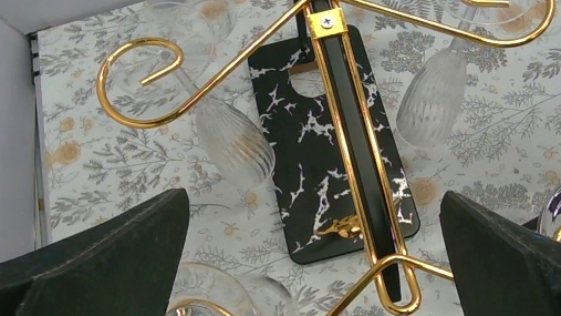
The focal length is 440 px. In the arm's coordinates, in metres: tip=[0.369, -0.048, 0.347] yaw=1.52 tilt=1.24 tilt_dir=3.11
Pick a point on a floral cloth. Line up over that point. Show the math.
Floral cloth: at (554, 105)
Where the gripper would land: (336, 278)
Error right in the image: about 0.254 m
Error up in the image: about 0.189 m
Image right, in the arm's axes = (cos(yaw), sin(yaw)) = (cos(1.52), sin(1.52)) = (0.051, 0.999)
Image up, in the arm's axes = (-sin(yaw), cos(yaw)) = (-0.999, 0.051)
Move = error right * image right + error up * image up = 0.254 * (0.051, 0.999) + 0.189 * (-0.999, 0.051) = (-0.176, 0.263) m
Target = tip + move = (0.369, -0.048) + (-0.176, 0.263) = (0.193, 0.215) m
Distance to move = sqrt((-0.176)^2 + 0.263^2) = 0.316 m
Lined up before moving (within 0.02 m)? 0.316 >= 0.02, so no
